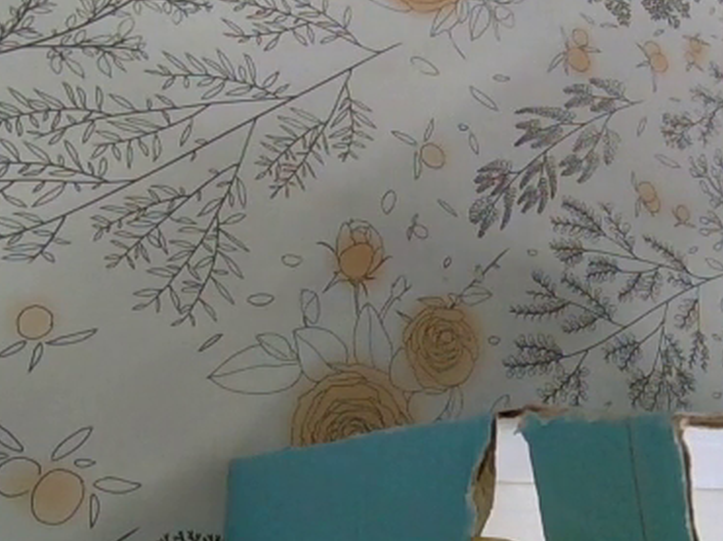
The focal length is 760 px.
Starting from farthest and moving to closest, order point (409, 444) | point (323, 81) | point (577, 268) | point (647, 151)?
point (647, 151)
point (577, 268)
point (323, 81)
point (409, 444)

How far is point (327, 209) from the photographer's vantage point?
23.7 centimetres

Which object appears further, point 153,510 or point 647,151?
point 647,151

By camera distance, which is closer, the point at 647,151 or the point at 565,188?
the point at 565,188

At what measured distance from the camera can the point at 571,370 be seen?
0.848 feet

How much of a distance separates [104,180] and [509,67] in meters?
0.153

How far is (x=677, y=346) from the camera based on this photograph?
283mm

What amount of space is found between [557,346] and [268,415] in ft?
0.346

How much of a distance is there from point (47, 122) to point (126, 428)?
0.083 meters

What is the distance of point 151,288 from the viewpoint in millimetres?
209

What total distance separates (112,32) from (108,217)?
5.5cm

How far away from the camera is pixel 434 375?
0.773 ft

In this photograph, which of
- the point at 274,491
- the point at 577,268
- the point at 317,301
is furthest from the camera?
the point at 577,268

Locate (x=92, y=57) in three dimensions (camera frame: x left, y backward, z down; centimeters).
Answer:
(7.3, -22.0, -5.8)

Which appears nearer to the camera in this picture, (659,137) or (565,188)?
(565,188)

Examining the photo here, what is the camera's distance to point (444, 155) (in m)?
0.262

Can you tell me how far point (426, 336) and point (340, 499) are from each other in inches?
4.02

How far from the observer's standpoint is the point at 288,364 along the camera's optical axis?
21.8 cm

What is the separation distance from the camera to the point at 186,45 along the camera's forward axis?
0.764 feet

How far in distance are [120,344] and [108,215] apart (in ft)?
0.114

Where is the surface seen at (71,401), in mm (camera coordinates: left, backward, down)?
(70, -193, 32)

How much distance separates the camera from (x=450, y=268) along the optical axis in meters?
0.249

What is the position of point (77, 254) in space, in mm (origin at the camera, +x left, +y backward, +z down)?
(72, -204, -4)
